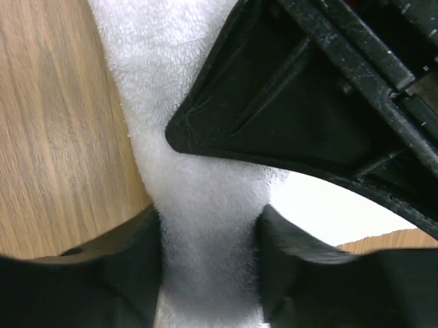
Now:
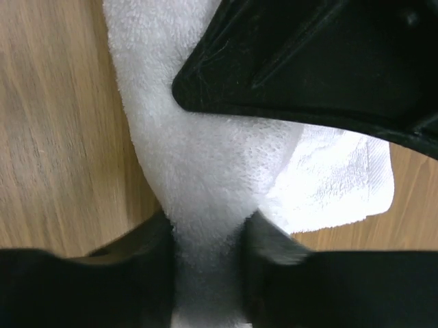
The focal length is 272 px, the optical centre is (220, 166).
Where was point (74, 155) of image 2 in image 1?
[101, 116]
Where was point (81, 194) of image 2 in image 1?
[107, 156]
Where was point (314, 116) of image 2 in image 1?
moved
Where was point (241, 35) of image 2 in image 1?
moved
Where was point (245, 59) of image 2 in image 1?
moved
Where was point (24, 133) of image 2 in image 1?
[56, 92]
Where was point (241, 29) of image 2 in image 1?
moved
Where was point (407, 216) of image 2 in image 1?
out of view
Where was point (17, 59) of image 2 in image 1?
[49, 18]
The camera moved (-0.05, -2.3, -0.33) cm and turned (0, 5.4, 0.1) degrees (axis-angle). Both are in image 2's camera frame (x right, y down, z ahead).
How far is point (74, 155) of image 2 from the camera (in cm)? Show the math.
Same point in image 1: (101, 116)
Lens distortion: small
Corrected for the turn = (101, 116) rotated by (0, -5.4, -0.1) degrees = (69, 114)
Parallax in y = 114 − 155 = -41 px
Pixels from centre = 114 − 166 = -52 px
Depth = (focal length × move down − pixels from centre × move ahead) / parallax = (272 × (-2.3) − (-52) × (-0.33)) / (-41) = (-625.6 − 17.16) / (-41) = -642.76 / (-41) = 15.7 cm
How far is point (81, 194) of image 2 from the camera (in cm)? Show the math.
Same point in image 1: (107, 156)
Lens distortion: small
Corrected for the turn = (107, 156) rotated by (0, -5.4, -0.1) degrees = (76, 156)
Parallax in y = 156 − 194 = -38 px
Pixels from centre = 156 − 166 = -10 px
Depth = (focal length × move down − pixels from centre × move ahead) / parallax = (272 × (-2.3) − (-10) × (-0.33)) / (-38) = (-625.6 − 3.3) / (-38) = -628.9 / (-38) = 16.6 cm
